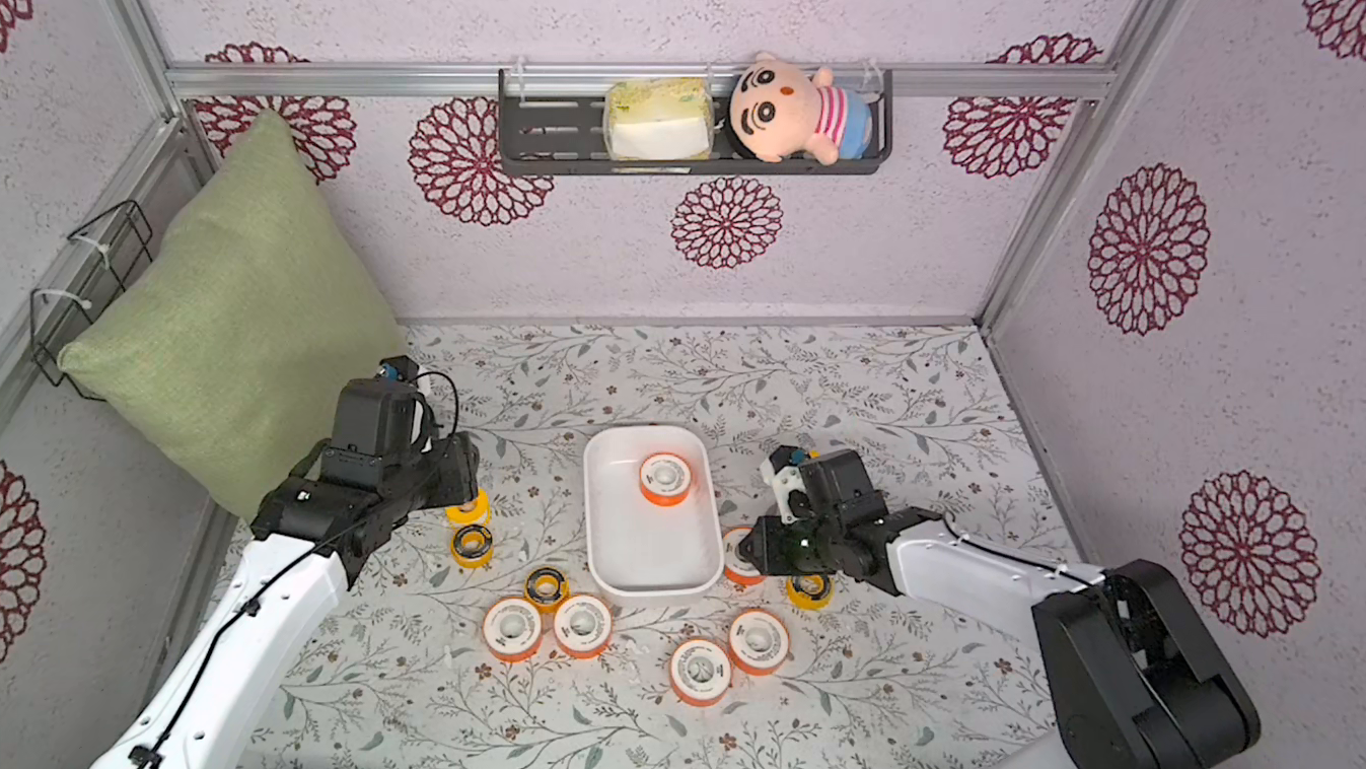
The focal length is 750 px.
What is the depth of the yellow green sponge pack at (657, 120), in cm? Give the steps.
Actual size ≈ 13.6 cm
Edges: (601, 120), (713, 120)
Apparent size = 713 − 601 = 112 px
Depth = focal length × actual size / apparent size = 750 × 13.6 / 112 = 91.1 cm
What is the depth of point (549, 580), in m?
0.940
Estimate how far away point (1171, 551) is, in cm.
89.6
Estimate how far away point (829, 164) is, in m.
0.898
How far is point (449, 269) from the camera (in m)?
1.205
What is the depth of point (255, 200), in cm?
87.1
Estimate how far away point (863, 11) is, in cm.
91.6
